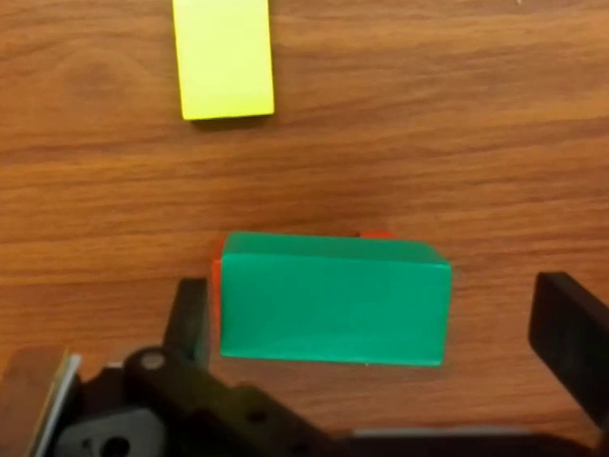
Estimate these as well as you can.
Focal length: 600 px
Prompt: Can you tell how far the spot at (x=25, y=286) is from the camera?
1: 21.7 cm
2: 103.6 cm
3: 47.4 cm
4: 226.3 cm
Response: 1

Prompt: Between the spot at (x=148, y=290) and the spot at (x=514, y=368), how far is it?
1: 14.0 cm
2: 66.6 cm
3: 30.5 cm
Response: 1

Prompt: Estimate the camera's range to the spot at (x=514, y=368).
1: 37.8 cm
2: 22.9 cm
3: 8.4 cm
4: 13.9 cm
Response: 2

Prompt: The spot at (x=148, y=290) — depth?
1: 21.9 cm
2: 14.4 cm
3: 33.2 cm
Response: 1

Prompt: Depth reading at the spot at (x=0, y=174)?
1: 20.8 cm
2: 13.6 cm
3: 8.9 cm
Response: 1

